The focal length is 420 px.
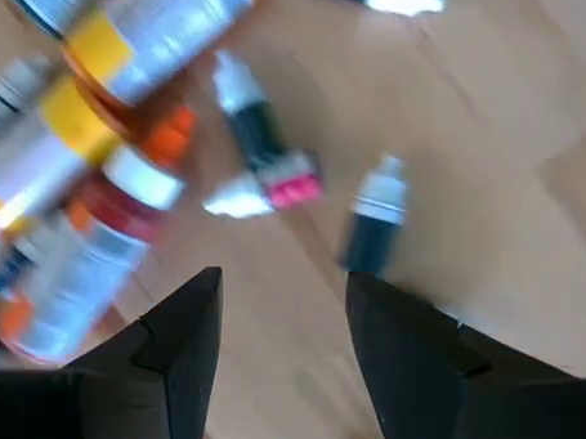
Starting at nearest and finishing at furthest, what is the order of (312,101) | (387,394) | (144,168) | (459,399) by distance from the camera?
(459,399)
(387,394)
(144,168)
(312,101)

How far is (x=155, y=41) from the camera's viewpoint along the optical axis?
0.492 ft

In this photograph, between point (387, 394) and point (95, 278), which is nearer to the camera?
point (387, 394)

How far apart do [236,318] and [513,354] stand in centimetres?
13.6

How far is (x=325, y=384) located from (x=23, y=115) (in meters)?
0.17

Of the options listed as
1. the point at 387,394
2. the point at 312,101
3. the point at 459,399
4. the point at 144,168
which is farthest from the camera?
the point at 312,101

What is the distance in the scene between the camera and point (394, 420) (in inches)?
3.21

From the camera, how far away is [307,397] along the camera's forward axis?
188 millimetres

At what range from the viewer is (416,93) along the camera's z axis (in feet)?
0.57

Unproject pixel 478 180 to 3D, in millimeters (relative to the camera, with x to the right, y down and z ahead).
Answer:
(75, -16, 176)

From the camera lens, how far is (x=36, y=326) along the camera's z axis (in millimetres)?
158

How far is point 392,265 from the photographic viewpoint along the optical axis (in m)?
0.18

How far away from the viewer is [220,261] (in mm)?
185

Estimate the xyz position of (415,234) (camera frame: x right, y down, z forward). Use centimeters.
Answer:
(5.0, 0.6, 18.0)

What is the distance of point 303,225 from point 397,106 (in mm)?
63

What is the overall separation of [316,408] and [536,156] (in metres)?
0.14

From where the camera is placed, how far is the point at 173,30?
150 mm

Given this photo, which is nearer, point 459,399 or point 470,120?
point 459,399

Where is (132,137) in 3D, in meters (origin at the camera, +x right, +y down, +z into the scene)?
(-0.064, -0.033, 0.161)

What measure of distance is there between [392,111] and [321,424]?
140 mm

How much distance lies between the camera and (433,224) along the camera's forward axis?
0.18m

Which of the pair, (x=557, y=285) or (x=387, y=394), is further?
(x=557, y=285)

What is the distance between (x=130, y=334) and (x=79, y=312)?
11.1cm
